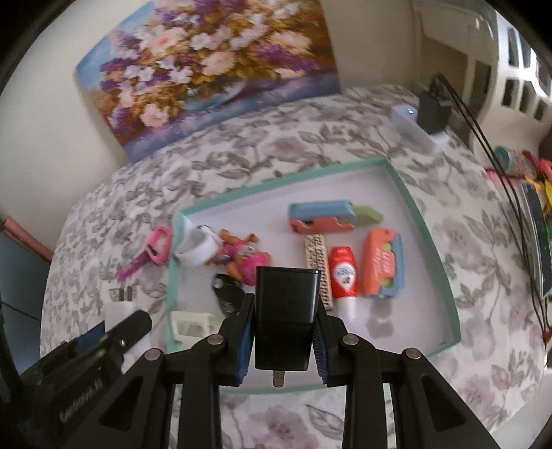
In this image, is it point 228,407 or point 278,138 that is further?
point 278,138

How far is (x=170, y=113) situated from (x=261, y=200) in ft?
1.23

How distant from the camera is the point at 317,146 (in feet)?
1.03

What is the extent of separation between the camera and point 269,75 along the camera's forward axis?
0.35 metres

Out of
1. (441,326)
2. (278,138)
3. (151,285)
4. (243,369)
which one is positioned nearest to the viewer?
(243,369)

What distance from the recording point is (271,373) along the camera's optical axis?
0.611 ft

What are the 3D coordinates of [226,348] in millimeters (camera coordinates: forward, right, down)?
(76, -22, 42)

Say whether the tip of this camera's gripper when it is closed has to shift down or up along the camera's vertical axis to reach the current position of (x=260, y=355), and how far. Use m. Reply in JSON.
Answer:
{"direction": "down", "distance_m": 0.019}

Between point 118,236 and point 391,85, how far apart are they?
74.5cm

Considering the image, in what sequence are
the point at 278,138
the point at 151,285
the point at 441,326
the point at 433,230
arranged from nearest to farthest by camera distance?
the point at 441,326, the point at 433,230, the point at 151,285, the point at 278,138

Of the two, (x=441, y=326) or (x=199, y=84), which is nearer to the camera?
(x=441, y=326)

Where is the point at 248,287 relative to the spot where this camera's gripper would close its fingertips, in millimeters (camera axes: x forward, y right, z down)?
(102, -36, 13)

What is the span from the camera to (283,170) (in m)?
0.31

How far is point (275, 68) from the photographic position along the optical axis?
1.118 ft

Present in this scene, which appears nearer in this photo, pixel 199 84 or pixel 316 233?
pixel 316 233

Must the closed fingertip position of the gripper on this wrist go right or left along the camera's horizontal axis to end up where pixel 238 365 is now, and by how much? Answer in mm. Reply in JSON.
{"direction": "left", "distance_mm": 17}

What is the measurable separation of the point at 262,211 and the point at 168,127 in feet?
1.29

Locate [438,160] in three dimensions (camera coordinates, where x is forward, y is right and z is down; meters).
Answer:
(0.250, 0.255, -0.134)

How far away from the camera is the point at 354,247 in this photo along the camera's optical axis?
224 mm

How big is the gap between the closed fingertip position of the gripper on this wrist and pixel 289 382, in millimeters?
113

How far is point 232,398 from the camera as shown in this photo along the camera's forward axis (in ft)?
0.59

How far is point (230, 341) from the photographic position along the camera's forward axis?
3.16 inches

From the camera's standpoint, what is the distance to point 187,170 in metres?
0.38

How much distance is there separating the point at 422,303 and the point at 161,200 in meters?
0.44

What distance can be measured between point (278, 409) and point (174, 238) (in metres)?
0.24

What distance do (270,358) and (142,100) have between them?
58.4cm

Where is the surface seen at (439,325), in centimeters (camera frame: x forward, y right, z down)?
(16.1, 16.4, 8.4)
